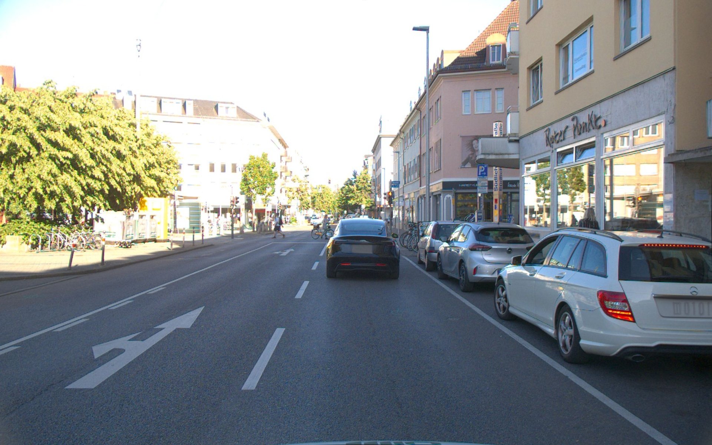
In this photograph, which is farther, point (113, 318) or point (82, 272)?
point (82, 272)

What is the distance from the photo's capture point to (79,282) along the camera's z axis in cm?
1528

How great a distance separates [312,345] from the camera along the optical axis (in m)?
7.18

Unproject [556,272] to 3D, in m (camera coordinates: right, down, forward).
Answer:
(2.37, 0.62, 7.30)

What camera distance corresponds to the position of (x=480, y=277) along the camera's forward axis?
1222 cm

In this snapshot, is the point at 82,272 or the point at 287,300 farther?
the point at 82,272

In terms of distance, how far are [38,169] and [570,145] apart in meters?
20.0

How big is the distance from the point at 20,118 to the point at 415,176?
39.1 m

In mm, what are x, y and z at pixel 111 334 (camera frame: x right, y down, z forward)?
(-3291, 1449, 7875)

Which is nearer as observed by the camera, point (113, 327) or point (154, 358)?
point (154, 358)

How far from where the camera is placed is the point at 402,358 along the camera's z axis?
6.63 meters

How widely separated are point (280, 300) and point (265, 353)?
4208 millimetres

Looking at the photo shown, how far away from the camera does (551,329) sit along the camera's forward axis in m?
7.33

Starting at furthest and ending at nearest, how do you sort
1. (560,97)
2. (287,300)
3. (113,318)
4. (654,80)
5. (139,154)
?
(139,154) > (560,97) > (654,80) > (287,300) > (113,318)

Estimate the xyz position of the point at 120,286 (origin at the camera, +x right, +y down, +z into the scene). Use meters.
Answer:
(-5.52, 1.47, 13.71)

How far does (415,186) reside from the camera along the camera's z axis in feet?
195

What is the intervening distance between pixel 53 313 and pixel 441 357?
6.91 m

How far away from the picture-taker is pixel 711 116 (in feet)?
32.4

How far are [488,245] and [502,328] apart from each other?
3981 millimetres

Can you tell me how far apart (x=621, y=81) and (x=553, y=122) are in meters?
4.93

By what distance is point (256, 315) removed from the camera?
940cm

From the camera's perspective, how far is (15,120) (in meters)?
23.8

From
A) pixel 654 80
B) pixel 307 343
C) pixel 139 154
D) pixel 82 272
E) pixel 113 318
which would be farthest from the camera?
pixel 139 154
